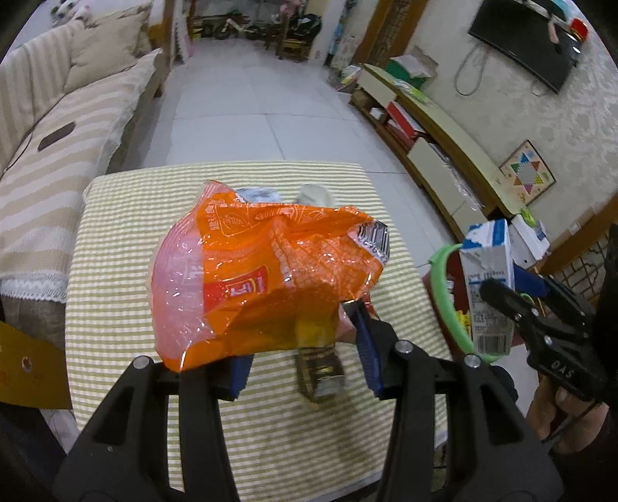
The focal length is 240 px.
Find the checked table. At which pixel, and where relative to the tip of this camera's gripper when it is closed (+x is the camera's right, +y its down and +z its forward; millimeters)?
[116, 270], offset (-249, 2, 102)

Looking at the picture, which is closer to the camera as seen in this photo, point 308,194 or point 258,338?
point 258,338

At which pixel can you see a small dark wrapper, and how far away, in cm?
(318,370), 22.3 cm

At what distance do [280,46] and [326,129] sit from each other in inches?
71.92

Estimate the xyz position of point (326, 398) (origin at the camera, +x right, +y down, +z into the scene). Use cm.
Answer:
(2.2, 17.8, 22.8)

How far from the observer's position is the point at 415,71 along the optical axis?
4.359ft

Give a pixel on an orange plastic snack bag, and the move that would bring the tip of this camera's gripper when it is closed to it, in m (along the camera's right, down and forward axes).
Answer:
(263, 270), offset (-0.015, -0.025, -0.050)

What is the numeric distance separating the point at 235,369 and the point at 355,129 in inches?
68.33

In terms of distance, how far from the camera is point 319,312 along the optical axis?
0.08 metres

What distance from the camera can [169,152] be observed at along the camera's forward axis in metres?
0.97

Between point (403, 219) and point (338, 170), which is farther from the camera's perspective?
point (403, 219)

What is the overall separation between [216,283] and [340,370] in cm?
20.6

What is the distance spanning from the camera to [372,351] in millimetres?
76

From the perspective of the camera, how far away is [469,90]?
109.3 cm

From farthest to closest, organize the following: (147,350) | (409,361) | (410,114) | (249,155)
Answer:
(410,114) > (249,155) > (147,350) > (409,361)

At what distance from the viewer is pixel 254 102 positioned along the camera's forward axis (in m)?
1.43

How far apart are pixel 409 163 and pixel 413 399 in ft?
5.03

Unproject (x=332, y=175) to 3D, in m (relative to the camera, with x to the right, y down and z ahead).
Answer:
(0.047, -0.127, 0.439)

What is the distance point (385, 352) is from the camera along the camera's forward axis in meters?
0.07

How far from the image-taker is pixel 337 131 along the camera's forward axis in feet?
4.75
